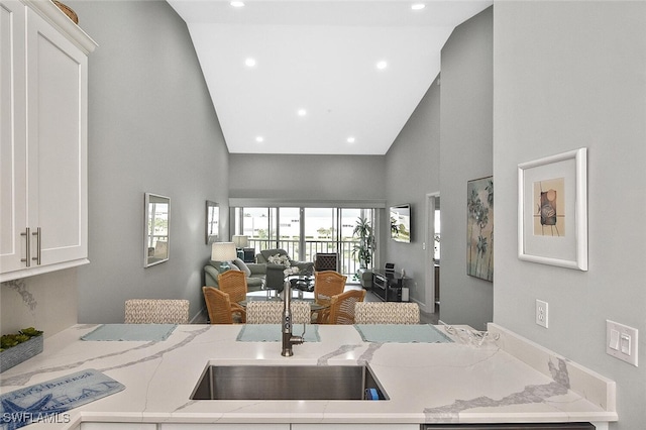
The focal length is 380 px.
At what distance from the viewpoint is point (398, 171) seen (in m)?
7.98

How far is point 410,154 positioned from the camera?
7164mm

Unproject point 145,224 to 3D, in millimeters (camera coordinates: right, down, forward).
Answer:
(-1664, 90, 3562)

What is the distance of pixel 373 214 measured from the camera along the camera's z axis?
924 cm

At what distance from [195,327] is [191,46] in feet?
14.4

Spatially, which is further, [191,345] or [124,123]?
[124,123]

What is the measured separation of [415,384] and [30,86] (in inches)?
71.9

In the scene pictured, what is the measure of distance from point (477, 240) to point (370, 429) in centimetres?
301

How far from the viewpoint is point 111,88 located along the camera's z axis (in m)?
2.91

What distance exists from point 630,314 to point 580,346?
268mm

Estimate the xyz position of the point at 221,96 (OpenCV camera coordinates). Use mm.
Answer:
(-1752, -2048, 6551)

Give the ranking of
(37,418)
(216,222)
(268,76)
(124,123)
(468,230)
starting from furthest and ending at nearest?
(216,222), (268,76), (468,230), (124,123), (37,418)

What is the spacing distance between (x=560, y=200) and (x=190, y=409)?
5.07ft

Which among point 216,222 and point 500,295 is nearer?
point 500,295

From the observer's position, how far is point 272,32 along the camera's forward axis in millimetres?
4945

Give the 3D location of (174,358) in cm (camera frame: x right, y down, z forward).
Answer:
(-66, 64, 168)

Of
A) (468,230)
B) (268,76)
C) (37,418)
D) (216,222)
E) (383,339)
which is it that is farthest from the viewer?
(216,222)

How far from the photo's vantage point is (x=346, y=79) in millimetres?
5945

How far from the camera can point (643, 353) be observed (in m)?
1.14

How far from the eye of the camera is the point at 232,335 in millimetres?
2031

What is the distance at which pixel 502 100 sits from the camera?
1896mm

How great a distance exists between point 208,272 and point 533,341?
16.9 feet

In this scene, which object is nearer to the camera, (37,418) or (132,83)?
(37,418)
